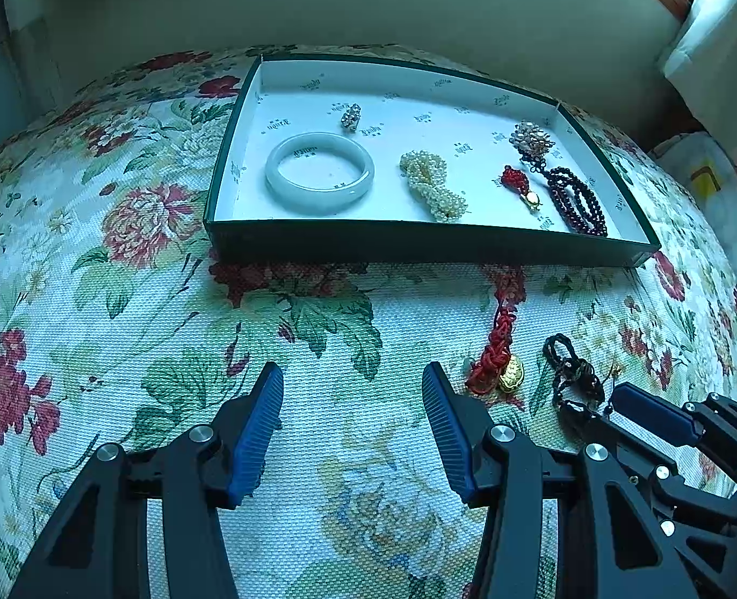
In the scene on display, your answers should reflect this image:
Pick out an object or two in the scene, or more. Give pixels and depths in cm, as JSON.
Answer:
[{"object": "shallow green tray", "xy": [429, 248], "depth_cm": 16.9}]

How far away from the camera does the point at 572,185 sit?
24.2 centimetres

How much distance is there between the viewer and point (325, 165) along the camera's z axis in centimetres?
20.8

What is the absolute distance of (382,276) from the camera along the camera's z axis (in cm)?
17.5

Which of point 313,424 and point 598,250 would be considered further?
point 598,250

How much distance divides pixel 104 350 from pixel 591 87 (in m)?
0.83

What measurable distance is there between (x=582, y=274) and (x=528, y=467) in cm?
19.2

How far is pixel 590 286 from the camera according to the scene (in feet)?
0.66

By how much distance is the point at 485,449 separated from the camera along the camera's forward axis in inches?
3.00

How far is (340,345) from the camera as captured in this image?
0.15 meters

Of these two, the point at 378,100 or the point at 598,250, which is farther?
the point at 378,100

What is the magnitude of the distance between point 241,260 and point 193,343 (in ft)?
0.16

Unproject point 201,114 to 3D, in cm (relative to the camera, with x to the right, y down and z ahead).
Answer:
(-14.1, -15.7, 22.5)

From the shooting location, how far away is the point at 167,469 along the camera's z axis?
0.197 feet

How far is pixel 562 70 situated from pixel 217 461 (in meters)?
0.74

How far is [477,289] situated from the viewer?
181 mm

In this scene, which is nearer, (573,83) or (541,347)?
(541,347)

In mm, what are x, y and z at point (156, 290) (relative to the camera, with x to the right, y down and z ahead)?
(-110, -4, 148)
